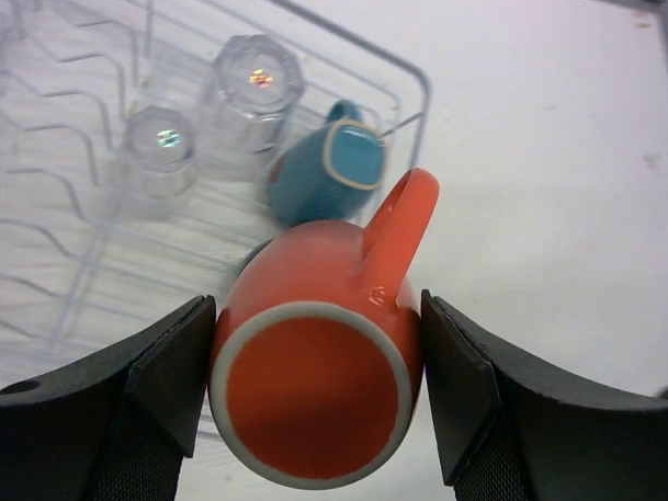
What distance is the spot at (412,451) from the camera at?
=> Approximately 16.3in.
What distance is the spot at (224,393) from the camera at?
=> Approximately 4.7in.
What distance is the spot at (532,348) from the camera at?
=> Approximately 19.3in.
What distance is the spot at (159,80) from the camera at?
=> Approximately 15.2in.
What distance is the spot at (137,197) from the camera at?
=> Approximately 14.2in.
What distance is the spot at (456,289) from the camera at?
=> Approximately 18.3in.
